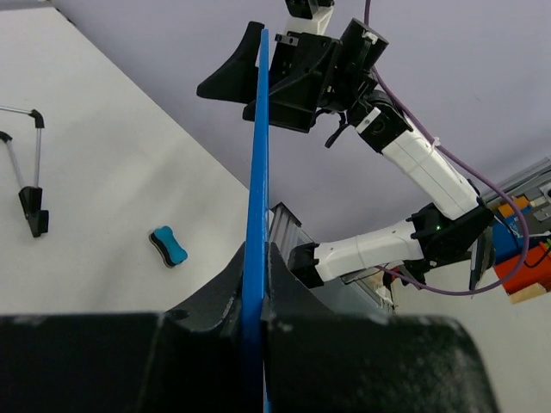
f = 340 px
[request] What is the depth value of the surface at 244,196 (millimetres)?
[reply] 889 millimetres
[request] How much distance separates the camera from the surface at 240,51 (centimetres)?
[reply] 41.5 centimetres
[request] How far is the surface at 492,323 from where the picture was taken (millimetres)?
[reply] 2347 millimetres
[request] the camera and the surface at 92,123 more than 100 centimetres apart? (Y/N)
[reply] N
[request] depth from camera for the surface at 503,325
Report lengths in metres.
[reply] 2.301 metres
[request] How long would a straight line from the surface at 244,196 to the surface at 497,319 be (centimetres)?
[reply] 233.5 centimetres
